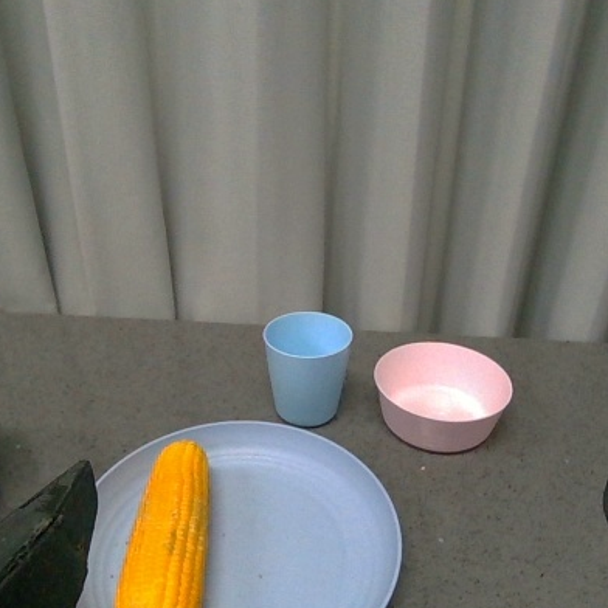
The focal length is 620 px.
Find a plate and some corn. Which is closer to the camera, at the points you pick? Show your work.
Plate: at (306, 531), depth ≈ 44.8 cm
Corn: at (160, 585), depth ≈ 35.6 cm
Depths: 35.6 < 44.8
Answer: corn
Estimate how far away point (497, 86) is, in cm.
59.9
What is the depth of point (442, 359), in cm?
60.0
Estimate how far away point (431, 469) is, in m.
0.51
